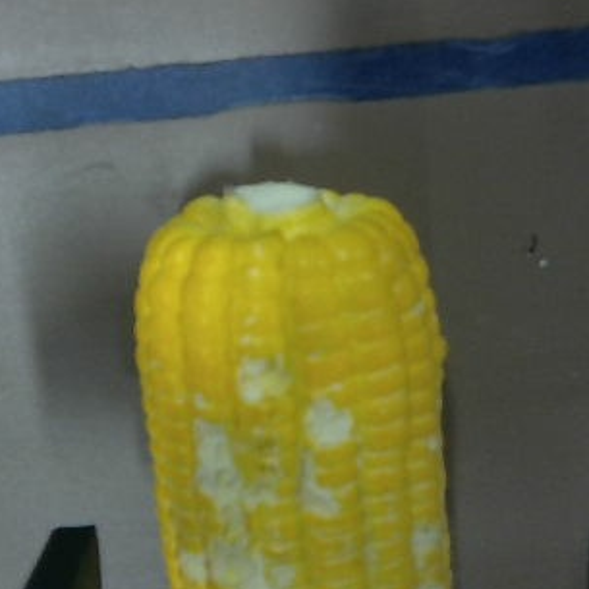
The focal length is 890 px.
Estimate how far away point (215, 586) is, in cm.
14.3
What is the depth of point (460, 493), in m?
0.183
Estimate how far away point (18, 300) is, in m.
0.168
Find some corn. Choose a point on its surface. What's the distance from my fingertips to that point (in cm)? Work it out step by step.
Where the fingertips would meet: pixel (338, 553), depth ≈ 16.0 cm
Corn: pixel (292, 346), depth ≈ 13.1 cm
Ahead = object depth − fingertip depth = 13.1 − 16.0 = -2.9 cm
Right of the fingertips ≈ -0.9 cm
Down from the fingertips ≈ -4.1 cm
Distance = √(ahead² + right² + down²) = √((-2.9)² + (-0.9)² + (-4.1)²) = 5.1 cm
